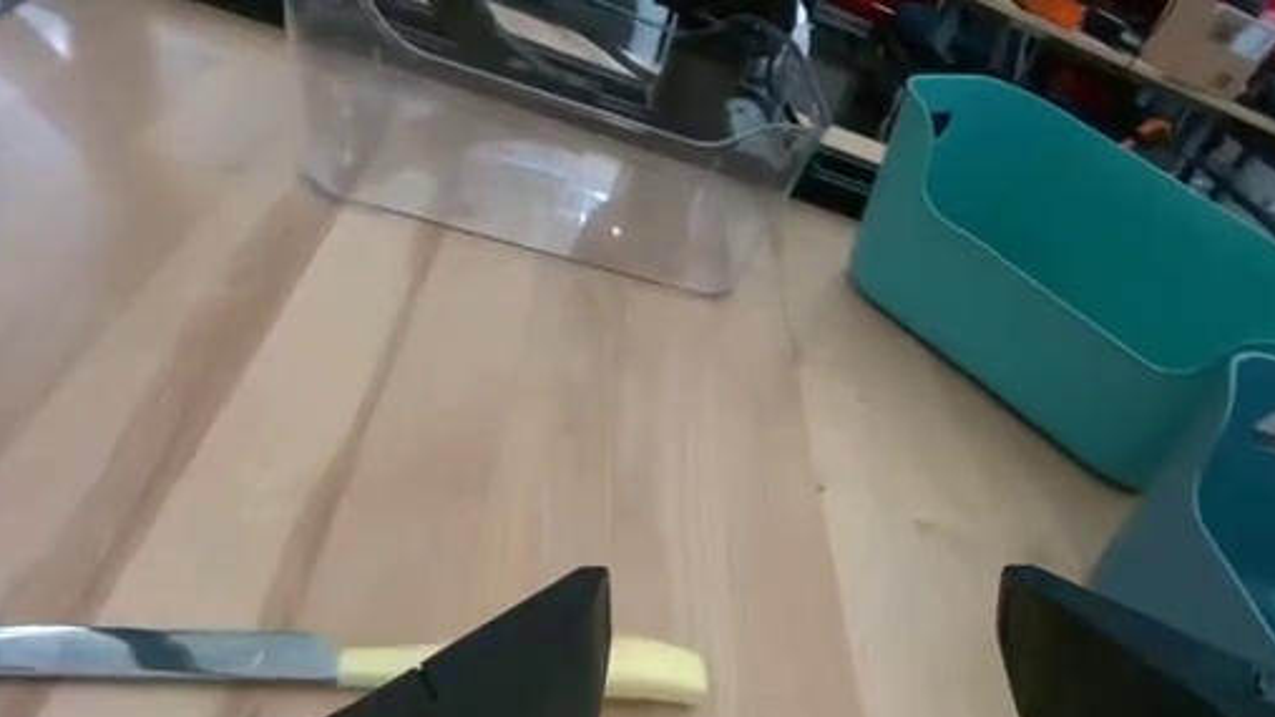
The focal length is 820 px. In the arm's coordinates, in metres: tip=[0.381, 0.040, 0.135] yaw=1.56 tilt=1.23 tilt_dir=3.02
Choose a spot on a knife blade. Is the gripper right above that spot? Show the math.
Knife blade: at (28, 652)
Where the gripper would land: below the picture
Offset right in the picture ≈ -0.149 m
Offset up in the picture ≈ 0.049 m
Picture right, in the arm's axes = (cos(yaw), sin(yaw)) = (cos(1.56), sin(1.56)) = (0.011, 1.000)
Picture up, in the arm's axes = (-sin(yaw), cos(yaw)) = (-1.000, 0.011)
Move = offset right × picture right + offset up × picture up = -0.149 × (0.011, 1.000) + 0.049 × (-1.000, 0.011) = (-0.051, -0.148) m
Target = tip + move = (0.381, 0.040) + (-0.051, -0.148) = (0.330, -0.108) m
Distance to move = √((-0.051)² + (-0.148)²) = 0.157 m
Lined up (within 0.02 m)? 0.157 ≥ 0.02, so no
